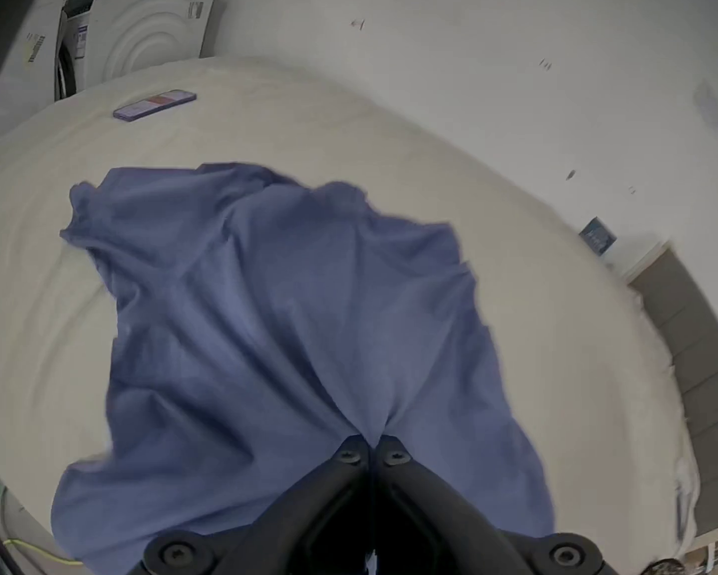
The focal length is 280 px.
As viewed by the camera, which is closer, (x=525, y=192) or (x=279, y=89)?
(x=279, y=89)

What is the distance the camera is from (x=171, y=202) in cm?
22.9

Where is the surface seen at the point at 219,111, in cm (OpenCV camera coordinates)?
(-25.5, -32.6, 41.6)

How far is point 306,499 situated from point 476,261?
387 millimetres

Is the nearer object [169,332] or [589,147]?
[169,332]

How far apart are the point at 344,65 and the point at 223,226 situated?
1.022 m

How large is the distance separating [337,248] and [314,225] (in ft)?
0.119

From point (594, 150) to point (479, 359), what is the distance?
44.11 inches

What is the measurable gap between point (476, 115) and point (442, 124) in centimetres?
13.3

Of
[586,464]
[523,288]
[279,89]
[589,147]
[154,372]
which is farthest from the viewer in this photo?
[589,147]

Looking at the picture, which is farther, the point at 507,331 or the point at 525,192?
the point at 525,192

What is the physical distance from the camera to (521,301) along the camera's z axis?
0.377 meters

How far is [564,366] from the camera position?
33.2 centimetres

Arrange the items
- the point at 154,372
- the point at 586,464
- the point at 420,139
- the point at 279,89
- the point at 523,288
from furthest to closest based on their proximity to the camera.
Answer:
the point at 420,139 > the point at 279,89 > the point at 523,288 > the point at 586,464 > the point at 154,372

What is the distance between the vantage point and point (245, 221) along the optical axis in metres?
0.238

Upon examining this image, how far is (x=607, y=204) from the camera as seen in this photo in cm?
86.3

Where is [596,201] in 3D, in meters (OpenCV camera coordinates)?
(0.987, -0.392, 0.881)

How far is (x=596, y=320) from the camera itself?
0.478 meters

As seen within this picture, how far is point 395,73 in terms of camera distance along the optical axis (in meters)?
0.849

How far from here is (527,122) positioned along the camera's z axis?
81.1 cm

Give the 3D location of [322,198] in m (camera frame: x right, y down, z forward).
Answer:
(-0.042, -0.101, 0.311)

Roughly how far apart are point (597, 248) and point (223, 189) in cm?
143.9

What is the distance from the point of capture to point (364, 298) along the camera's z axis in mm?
250
